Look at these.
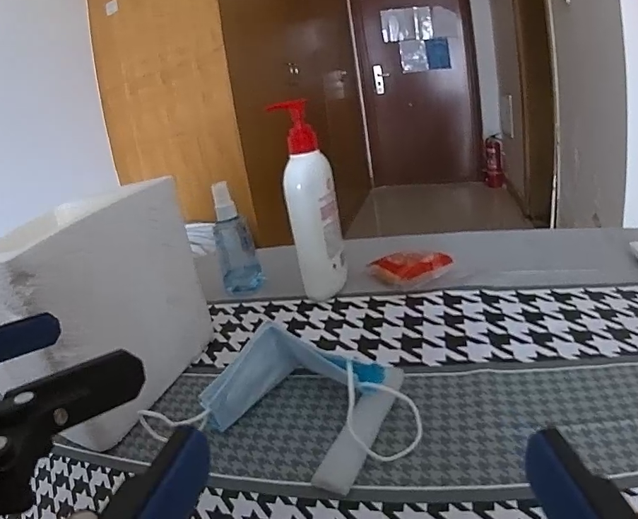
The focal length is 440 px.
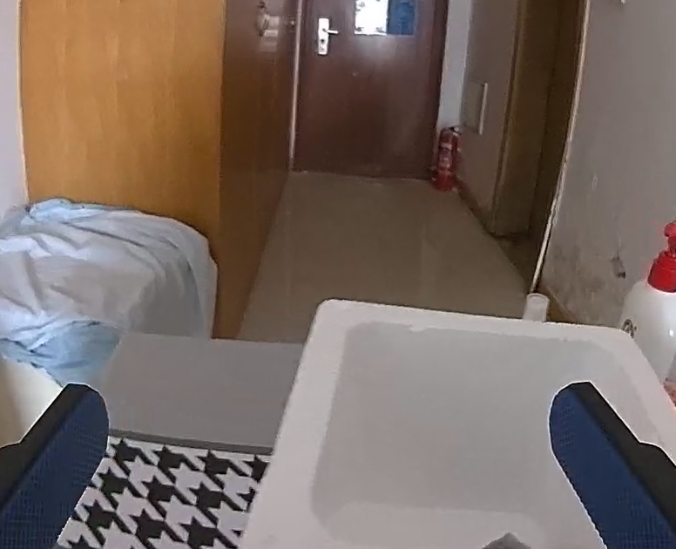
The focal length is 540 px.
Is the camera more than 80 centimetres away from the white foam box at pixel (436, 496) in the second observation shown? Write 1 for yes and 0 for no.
0
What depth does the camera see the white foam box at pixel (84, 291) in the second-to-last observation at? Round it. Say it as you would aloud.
twenty-seven centimetres
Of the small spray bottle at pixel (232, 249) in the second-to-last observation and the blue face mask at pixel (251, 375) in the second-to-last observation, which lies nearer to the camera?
the blue face mask
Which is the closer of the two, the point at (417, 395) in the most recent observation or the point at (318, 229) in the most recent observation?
the point at (417, 395) in the most recent observation
